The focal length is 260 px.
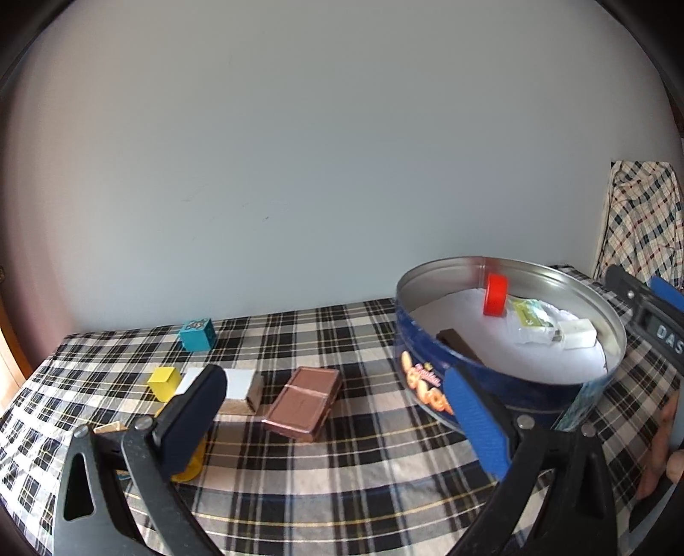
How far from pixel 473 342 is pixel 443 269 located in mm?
116

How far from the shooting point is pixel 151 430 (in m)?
0.06

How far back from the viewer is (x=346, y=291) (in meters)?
0.39

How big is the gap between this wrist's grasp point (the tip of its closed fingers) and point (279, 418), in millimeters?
90

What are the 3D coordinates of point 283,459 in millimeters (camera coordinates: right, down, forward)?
(-38, 123, 161)

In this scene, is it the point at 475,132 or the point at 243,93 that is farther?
the point at 475,132

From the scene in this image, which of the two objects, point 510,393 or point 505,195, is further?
point 505,195

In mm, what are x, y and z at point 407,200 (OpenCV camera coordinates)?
(103, -131, 348)

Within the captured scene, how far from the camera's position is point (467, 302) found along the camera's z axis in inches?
12.90

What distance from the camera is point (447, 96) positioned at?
285 mm

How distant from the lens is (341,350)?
284mm

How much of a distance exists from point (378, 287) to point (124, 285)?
0.43 metres

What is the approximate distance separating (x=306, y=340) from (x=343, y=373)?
7.5 centimetres

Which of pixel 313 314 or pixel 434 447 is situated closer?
pixel 434 447

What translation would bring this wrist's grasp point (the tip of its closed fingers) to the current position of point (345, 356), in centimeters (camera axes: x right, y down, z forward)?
(1.1, 3.4, 14.2)

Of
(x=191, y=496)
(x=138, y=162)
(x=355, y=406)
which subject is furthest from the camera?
(x=138, y=162)

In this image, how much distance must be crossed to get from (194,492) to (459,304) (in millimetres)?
360

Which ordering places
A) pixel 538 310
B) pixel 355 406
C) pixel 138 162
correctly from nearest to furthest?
pixel 355 406 → pixel 538 310 → pixel 138 162

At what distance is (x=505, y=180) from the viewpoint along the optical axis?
347 mm

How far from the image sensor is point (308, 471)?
152 millimetres

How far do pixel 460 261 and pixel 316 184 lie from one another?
22.5 centimetres

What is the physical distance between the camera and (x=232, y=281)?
0.36m

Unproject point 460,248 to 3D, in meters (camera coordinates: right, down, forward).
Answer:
(0.203, -0.071, 0.385)

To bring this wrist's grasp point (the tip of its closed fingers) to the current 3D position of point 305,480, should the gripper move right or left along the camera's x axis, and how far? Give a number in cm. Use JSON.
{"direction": "left", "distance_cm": 2.0}

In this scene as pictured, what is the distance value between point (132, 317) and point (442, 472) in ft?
1.61

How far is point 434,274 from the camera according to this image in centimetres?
33.1

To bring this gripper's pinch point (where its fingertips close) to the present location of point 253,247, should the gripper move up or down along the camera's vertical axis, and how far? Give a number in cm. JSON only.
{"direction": "up", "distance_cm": 9.7}
